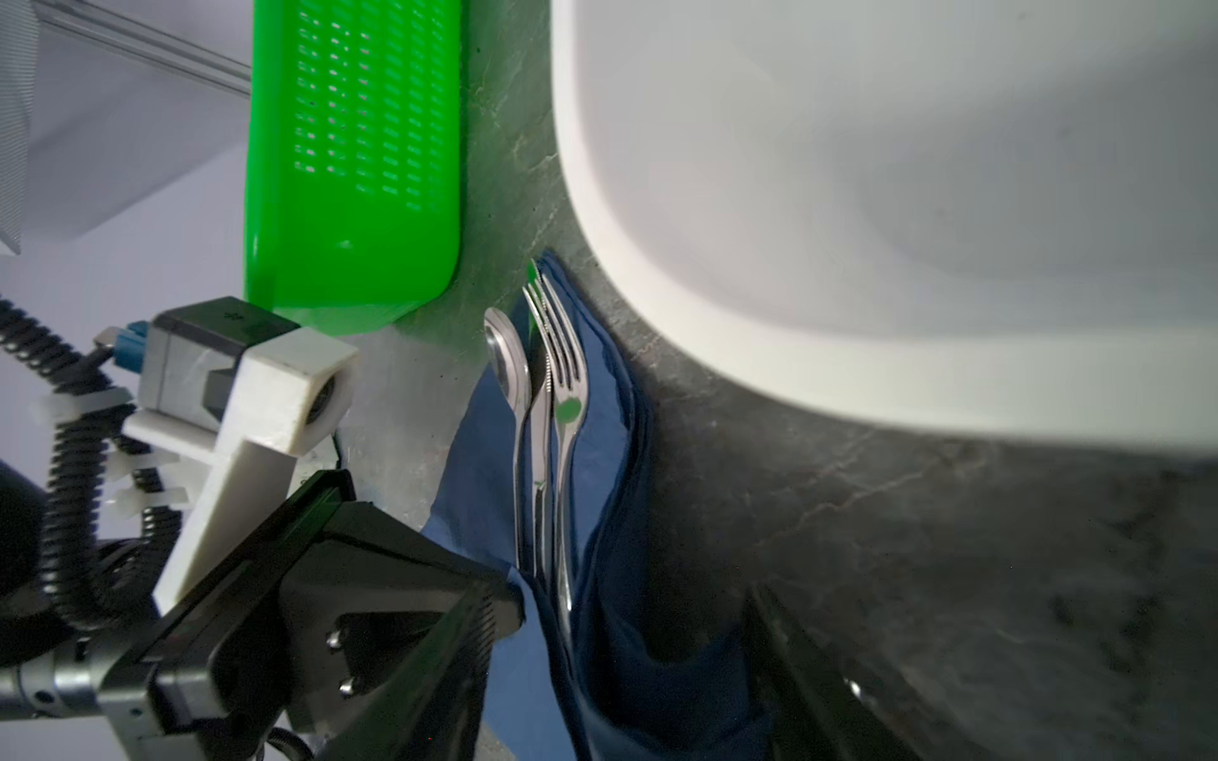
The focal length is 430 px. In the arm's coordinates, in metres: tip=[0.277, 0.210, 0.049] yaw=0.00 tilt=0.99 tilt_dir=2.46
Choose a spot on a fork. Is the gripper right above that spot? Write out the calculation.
Fork: at (568, 366)
Going straight down, the gripper lands at: (711, 570)
Error right in the image ≈ -0.062 m
Error up in the image ≈ 0.056 m
Image right, in the arm's axes = (cos(yaw), sin(yaw)) = (cos(0.00), sin(0.00)) = (1.000, 0.000)
Image up, in the arm's axes = (-sin(yaw), cos(yaw)) = (0.000, 1.000)
Move = error right × image right + error up × image up = -0.062 × (1.000, 0.000) + 0.056 × (0.000, 1.000) = (-0.062, 0.056) m
Goal = tip + move = (0.277, 0.210) + (-0.062, 0.056) = (0.215, 0.266) m
Length of the move = √((-0.062)² + 0.056²) = 0.084 m
Lined up (within 0.02 m)? 0.084 ≥ 0.02, so no
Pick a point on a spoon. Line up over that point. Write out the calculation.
Spoon: at (505, 347)
Going straight down, the gripper lands at: (711, 570)
Error right in the image ≈ -0.094 m
Error up in the image ≈ 0.066 m
Image right, in the arm's axes = (cos(yaw), sin(yaw)) = (cos(0.00), sin(0.00)) = (1.000, 0.000)
Image up, in the arm's axes = (-sin(yaw), cos(yaw)) = (0.000, 1.000)
Move = error right × image right + error up × image up = -0.094 × (1.000, 0.000) + 0.066 × (0.000, 1.000) = (-0.094, 0.066) m
Goal = tip + move = (0.277, 0.210) + (-0.094, 0.066) = (0.183, 0.276) m
Length of the move = √((-0.094)² + 0.066²) = 0.115 m
Lined up to begin with (within 0.02 m)? 0.115 ≥ 0.02, so no
